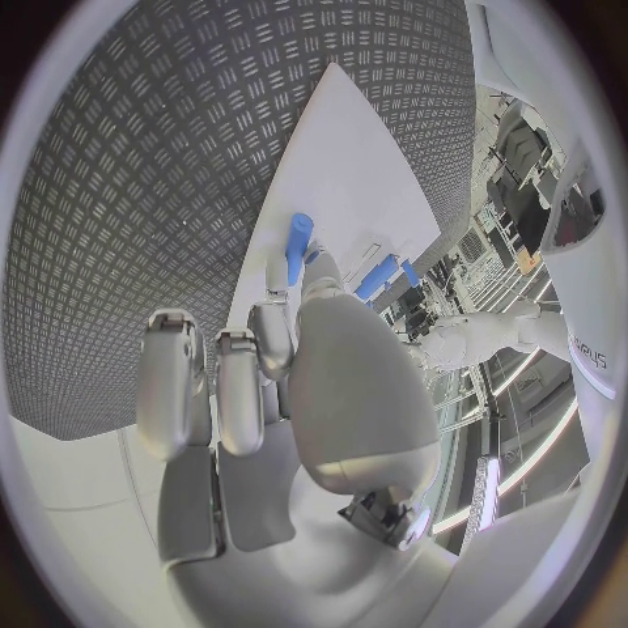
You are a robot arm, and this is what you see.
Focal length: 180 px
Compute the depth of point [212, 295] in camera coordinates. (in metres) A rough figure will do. approximately 0.13 metres
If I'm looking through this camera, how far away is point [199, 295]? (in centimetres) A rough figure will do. approximately 12 centimetres
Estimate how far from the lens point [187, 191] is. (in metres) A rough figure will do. approximately 0.06 metres
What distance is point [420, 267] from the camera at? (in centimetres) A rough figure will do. approximately 43 centimetres
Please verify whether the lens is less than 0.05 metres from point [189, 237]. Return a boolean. false
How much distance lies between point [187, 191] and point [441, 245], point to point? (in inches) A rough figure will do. approximately 21 inches
